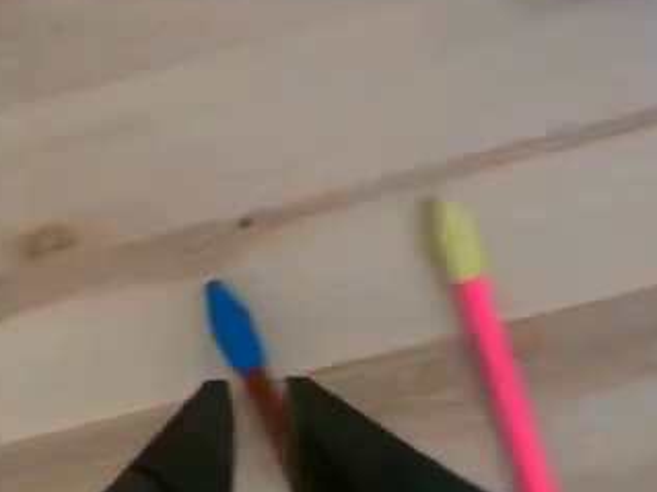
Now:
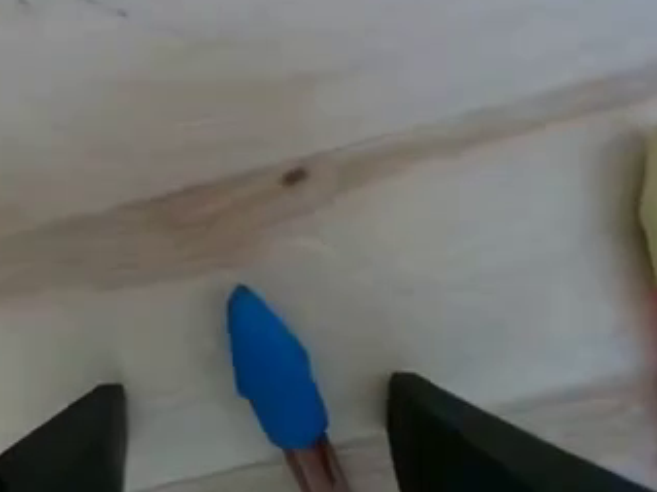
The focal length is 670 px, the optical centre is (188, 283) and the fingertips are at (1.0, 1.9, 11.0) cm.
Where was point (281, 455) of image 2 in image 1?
[239, 377]
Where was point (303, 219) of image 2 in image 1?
[251, 243]
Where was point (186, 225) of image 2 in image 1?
[187, 248]
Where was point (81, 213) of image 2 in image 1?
[133, 239]
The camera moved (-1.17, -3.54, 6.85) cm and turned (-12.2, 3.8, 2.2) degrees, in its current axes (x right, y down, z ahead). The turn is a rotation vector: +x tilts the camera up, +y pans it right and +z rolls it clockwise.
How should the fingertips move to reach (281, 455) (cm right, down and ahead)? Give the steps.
Same point in image 1: (239, 377)
Lens distortion: small
Without the rotation = (239, 377) rotated by (12.2, -3.8, -2.2) degrees = (195, 232)
Shift in y = 232 − 455 = -223 px
Pixels from centre = 232 − 283 = -51 px
Depth = (focal length × move down − pixels from centre × move ahead) ÷ shift = (670 × (-3.54) − (-51) × 6.85) ÷ (-223) = (-2371.8 − (-349.35)) ÷ (-223) = -2022.45 ÷ (-223) = 9.1 cm
Right of the camera = (x − centre x) × depth ÷ focal length = (281 − 188) × 9.1 ÷ 670 = 1.3 cm
Down from the camera = (y − centre y) × depth ÷ focal length = (455 − 283) × 9.1 ÷ 670 = 2.3 cm
Offset = (right, down, depth) − fingertips = (1.3, 2.3, 9.1) − (1.0, 1.9, 11.0) = (0.3, 0.4, -1.9) cm
Between the fingers? yes
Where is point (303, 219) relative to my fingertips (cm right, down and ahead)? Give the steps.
Same point in image 1: (251, 243)
Lens distortion: small
Without the rotation = (251, 243) rotated by (12.2, -3.8, -2.2) degrees = (203, 95)
Shift in y = 95 − 219 = -124 px
Pixels from centre = 95 − 283 = -188 px
Depth = (focal length × move down − pixels from centre × move ahead) ÷ shift = (670 × (-3.54) − (-188) × 6.85) ÷ (-124) = (-2371.8 − (-1287.8)) ÷ (-124) = -1084 ÷ (-124) = 8.7 cm
Right of the camera = (x − centre x) × depth ÷ focal length = (303 − 188) × 8.7 ÷ 670 = 1.5 cm
Down from the camera = (y − centre y) × depth ÷ focal length = (219 − 283) × 8.7 ÷ 670 = -0.8 cm
Offset = (right, down, depth) − fingertips = (1.5, -0.8, 8.7) − (1.0, 1.9, 11.0) = (0.5, -2.7, -2.3) cm
Between the fingers? no
